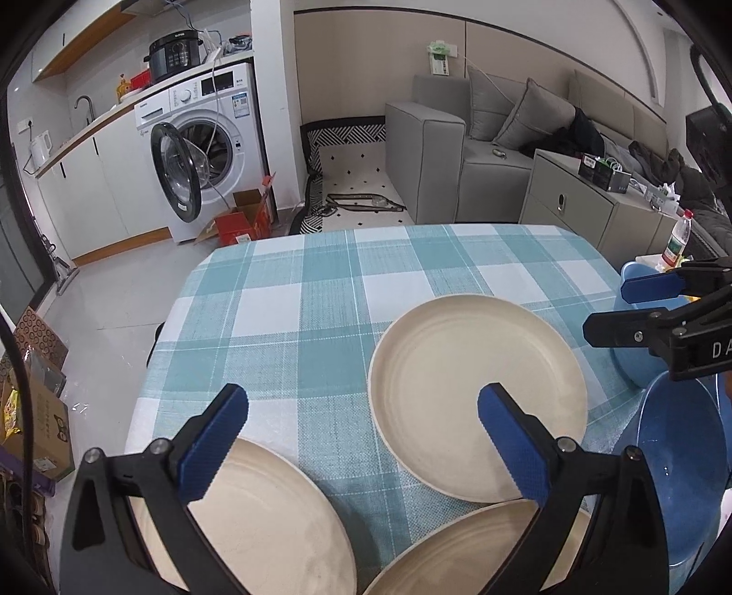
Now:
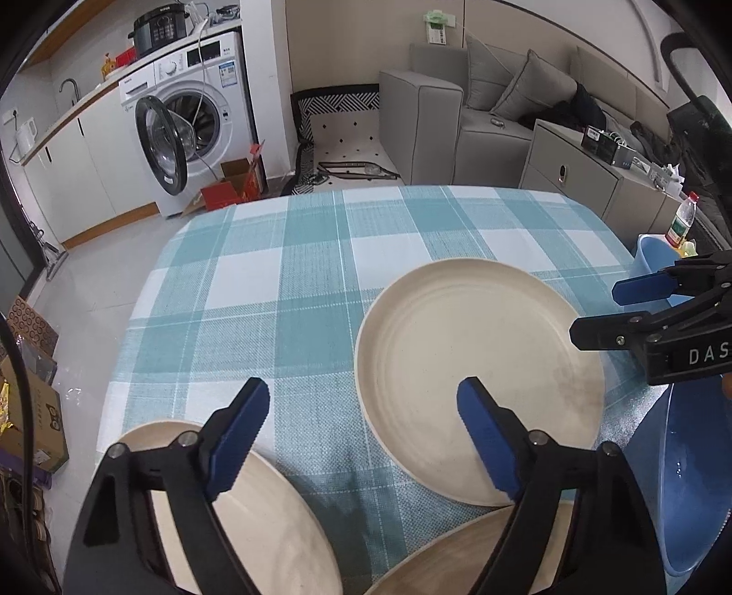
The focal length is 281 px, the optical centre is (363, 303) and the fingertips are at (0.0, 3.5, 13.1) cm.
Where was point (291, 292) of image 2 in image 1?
[310, 324]
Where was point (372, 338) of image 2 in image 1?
[383, 365]
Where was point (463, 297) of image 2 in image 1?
[462, 329]
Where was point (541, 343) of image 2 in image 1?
[531, 368]
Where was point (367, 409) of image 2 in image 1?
[379, 424]
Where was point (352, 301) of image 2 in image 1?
[365, 333]
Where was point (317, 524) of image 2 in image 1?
[338, 521]
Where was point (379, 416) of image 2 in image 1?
[389, 430]
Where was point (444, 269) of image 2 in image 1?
[447, 304]
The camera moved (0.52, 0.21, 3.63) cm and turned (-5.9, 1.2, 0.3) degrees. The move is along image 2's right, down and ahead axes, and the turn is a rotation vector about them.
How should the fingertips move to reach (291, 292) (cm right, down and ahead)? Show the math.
In image 1: (310, 324)
Lens distortion: too large to triangulate
Depth ≈ 24.8 cm
Right of the camera = (x − centre x) × depth ÷ focal length = (291 − 363) × 24.8 ÷ 281 = -6.4 cm
Down from the camera = (y − centre y) × depth ÷ focal length = (292 − 303) × 24.8 ÷ 281 = -1.0 cm
Offset = (right, down, depth) − fingertips = (-6.4, -1.0, 24.8) − (0.0, 3.5, 13.1) = (-6.4, -4.5, 11.7) cm
Is that point where the fingertips would close? no
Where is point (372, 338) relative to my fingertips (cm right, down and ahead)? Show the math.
In image 1: (383, 365)
Lens distortion: small
With the camera's turn undone = (383, 365) rotated by (5.9, -1.2, -0.3) degrees = (377, 335)
Parallax in x = 377 − 372 = 5 px, too small to triangulate
Depth ≈ 19.6 cm
Right of the camera = (x − centre x) × depth ÷ focal length = (372 − 363) × 19.6 ÷ 281 = 0.6 cm
Down from the camera = (y − centre y) × depth ÷ focal length = (338 − 303) × 19.6 ÷ 281 = 2.4 cm
Offset = (right, down, depth) − fingertips = (0.6, 2.4, 19.6) − (0.0, 3.5, 13.1) = (0.6, -1.1, 6.5) cm
Is that point where the fingertips would close? no
